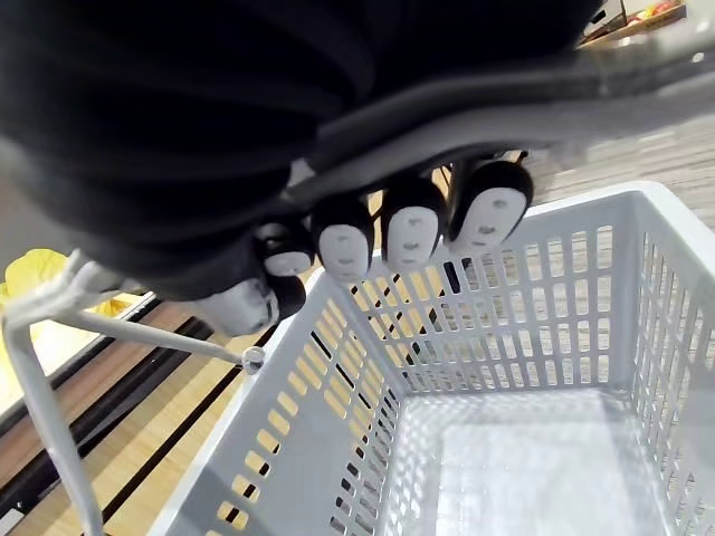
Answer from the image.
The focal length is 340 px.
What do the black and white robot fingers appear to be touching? A grey bar, like a handle
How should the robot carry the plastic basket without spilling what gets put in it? Lift it by its handle and keep it level while moving slowly.
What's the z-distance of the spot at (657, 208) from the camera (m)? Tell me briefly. 0.184 meters from the camera.
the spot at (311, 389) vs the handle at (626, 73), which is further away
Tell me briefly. It would be the spot at (311, 389).
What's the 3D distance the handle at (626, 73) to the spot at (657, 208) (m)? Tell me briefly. The distance is about 0.179 meters.
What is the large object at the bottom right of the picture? A grey plastic basket
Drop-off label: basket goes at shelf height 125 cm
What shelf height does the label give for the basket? The label gives a shelf height of 125 cm.
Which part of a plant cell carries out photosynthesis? The chloroplast
